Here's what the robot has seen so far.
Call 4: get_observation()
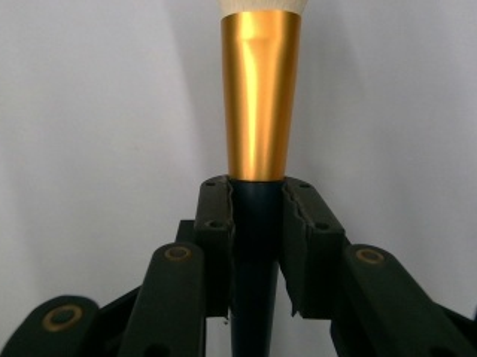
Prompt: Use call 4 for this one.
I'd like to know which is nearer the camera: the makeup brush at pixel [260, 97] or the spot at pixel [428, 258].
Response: The makeup brush at pixel [260, 97]

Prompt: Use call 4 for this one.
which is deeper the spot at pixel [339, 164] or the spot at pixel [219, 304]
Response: The spot at pixel [339, 164]

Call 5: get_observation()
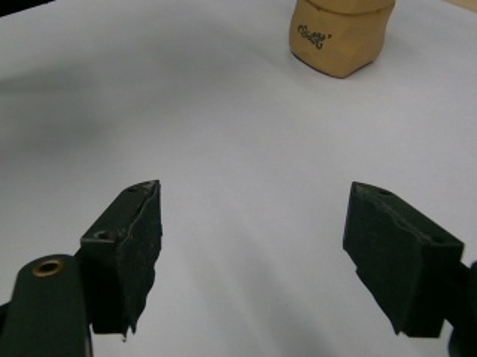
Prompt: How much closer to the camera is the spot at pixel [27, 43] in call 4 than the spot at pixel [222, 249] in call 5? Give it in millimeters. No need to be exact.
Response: 70 mm

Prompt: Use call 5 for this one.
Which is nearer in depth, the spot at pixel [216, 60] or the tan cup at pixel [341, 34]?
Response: The tan cup at pixel [341, 34]

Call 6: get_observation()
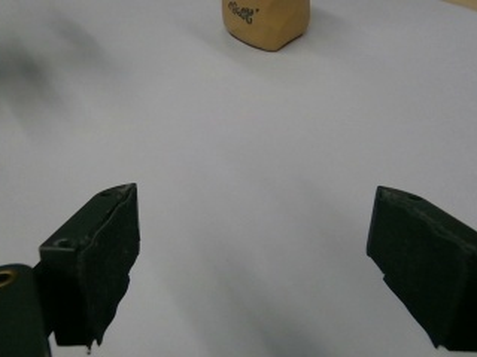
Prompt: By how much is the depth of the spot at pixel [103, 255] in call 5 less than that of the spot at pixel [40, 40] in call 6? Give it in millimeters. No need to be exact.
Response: 285 mm

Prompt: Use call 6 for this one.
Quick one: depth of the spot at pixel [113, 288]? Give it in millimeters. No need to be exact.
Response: 78 mm

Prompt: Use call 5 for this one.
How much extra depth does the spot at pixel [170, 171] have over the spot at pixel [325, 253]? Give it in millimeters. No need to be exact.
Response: 48 mm

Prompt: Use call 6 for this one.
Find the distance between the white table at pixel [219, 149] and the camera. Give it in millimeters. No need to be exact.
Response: 238 mm

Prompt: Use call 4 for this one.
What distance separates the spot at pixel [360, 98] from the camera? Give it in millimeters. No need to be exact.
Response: 135 mm

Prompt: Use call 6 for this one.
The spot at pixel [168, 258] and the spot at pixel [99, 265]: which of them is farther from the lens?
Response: The spot at pixel [168, 258]

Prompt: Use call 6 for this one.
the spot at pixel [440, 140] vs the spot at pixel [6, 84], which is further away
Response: The spot at pixel [6, 84]

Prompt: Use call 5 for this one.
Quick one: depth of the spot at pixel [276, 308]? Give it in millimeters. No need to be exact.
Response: 178 mm

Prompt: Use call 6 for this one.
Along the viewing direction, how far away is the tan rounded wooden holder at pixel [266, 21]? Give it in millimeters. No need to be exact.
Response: 283 mm

